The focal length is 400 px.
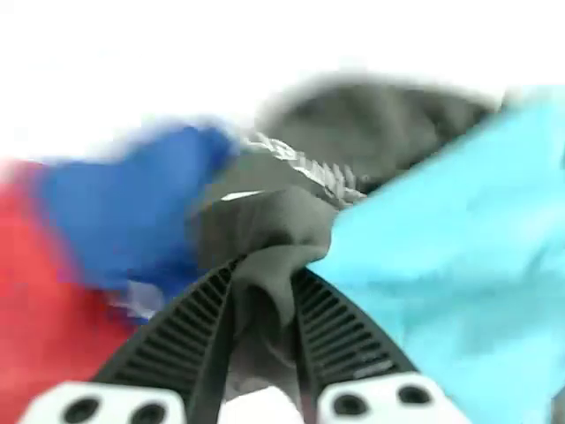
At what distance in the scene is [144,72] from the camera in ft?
0.896

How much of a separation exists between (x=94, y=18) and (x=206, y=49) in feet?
0.261

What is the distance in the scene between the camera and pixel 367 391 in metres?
0.075

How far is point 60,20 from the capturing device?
276 millimetres

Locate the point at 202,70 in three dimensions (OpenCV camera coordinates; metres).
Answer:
(-0.055, -0.097, 0.273)

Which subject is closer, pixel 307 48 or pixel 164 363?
pixel 164 363

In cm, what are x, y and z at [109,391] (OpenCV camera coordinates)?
(-3.2, 3.3, 7.4)

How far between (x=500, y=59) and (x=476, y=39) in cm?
2.1

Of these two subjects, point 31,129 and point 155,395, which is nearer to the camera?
point 155,395

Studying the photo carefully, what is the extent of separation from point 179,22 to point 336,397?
0.894 ft

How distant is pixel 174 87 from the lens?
272 millimetres

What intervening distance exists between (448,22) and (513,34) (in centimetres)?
4.4

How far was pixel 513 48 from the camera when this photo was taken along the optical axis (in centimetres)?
26.8

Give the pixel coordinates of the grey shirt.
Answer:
[275, 222]

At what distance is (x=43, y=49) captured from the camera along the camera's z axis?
276 mm

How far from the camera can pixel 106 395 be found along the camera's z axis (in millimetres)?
73

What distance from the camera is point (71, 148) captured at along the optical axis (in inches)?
10.65

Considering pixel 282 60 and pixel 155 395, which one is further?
pixel 282 60
